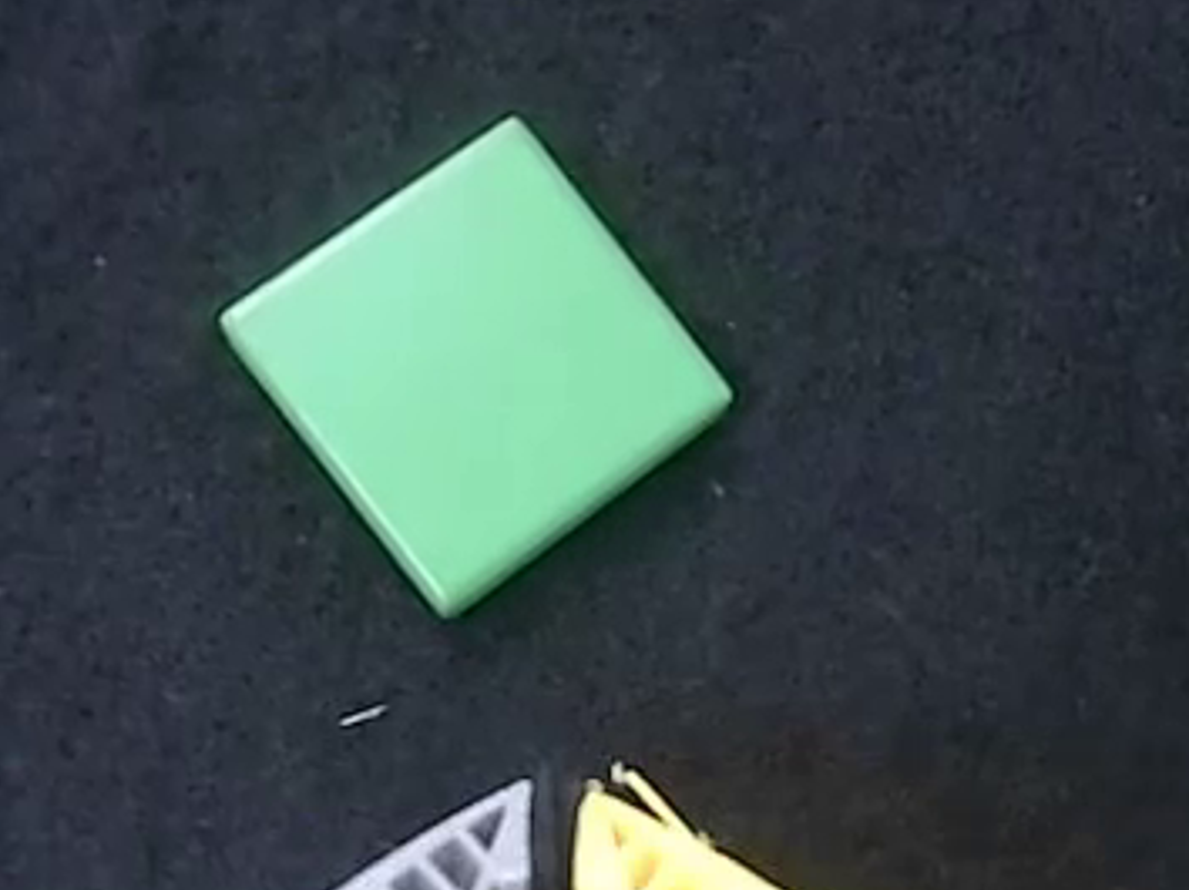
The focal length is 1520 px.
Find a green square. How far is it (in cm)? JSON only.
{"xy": [475, 371], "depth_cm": 14.4}
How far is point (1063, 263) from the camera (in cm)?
15.9
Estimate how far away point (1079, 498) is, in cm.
15.6
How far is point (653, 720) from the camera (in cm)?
14.9
